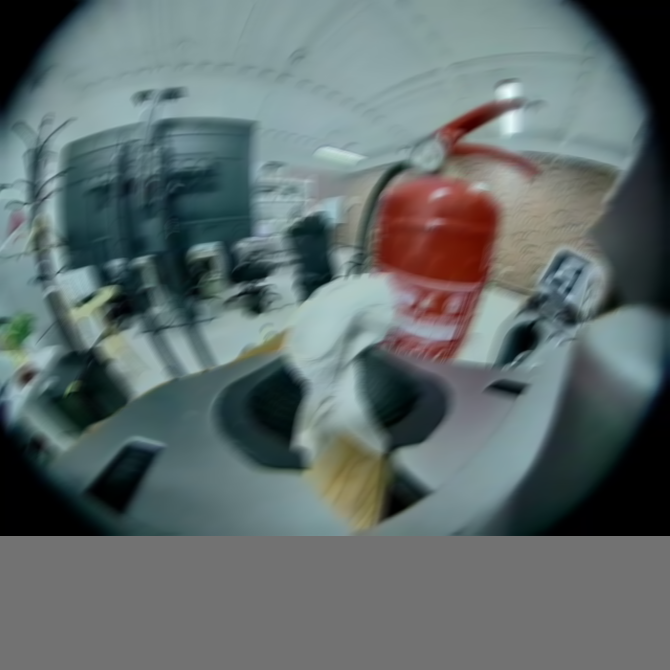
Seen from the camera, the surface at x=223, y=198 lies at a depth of 27.4 inches.
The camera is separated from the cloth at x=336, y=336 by 2.8 inches.
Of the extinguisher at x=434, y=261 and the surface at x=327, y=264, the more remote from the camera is the surface at x=327, y=264.
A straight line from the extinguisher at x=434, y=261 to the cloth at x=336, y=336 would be 3.7 inches long.
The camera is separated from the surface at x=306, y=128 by 98.3 inches.
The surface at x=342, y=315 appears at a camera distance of 2.9 inches.
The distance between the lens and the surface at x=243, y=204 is 30.3 inches.
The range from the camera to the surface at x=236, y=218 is 29.8 inches.
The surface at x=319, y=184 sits 172.3 inches from the camera.
